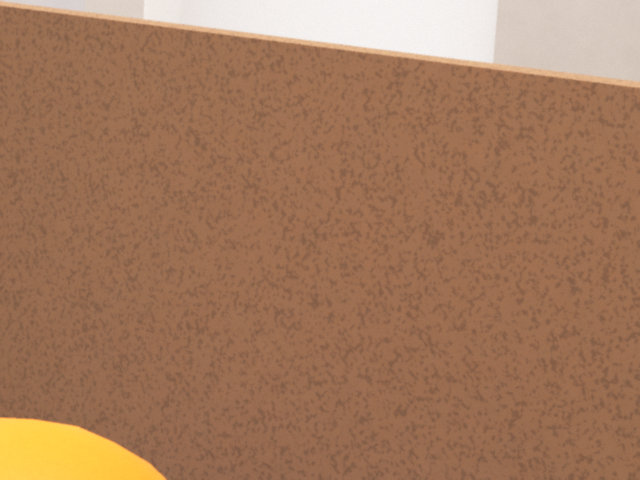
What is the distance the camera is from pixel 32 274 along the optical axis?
0.369m

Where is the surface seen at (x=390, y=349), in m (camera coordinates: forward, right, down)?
(0.308, 0.012, 0.018)

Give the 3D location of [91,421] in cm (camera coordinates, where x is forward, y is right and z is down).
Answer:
(36.1, -4.5, 3.6)

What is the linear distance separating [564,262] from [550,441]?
0.094 ft

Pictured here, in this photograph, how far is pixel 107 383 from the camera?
0.357 metres

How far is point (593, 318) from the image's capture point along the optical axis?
0.280 meters

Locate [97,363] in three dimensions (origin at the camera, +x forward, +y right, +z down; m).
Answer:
(0.358, -0.044, 0.024)

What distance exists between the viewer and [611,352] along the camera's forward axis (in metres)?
0.278

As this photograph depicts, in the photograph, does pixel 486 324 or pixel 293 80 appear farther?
pixel 293 80

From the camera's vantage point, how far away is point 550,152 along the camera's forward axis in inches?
11.11

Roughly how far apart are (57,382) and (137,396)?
0.024m

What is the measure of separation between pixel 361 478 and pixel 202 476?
39 millimetres

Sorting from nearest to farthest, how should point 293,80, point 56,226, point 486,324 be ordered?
point 486,324 → point 293,80 → point 56,226

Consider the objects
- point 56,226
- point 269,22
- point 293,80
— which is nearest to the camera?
point 293,80

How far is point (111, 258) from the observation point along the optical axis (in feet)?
1.156

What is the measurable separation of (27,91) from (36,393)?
6.1 cm

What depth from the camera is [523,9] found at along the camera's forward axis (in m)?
3.553

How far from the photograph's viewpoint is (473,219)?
293 millimetres

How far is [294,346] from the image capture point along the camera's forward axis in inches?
12.69

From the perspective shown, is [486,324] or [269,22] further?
[269,22]

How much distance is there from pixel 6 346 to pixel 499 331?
0.414ft

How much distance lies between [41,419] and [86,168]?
5.4cm
